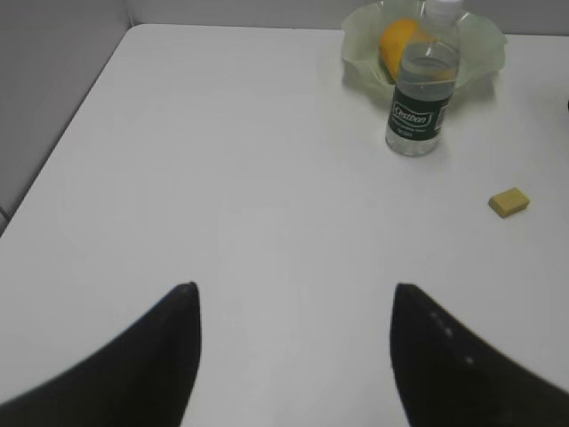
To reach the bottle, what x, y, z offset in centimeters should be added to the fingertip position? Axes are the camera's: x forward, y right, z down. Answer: (29.4, 13.6, -16.5)
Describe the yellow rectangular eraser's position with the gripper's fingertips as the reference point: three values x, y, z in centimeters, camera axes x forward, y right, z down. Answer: (31.3, 22.2, -2.8)
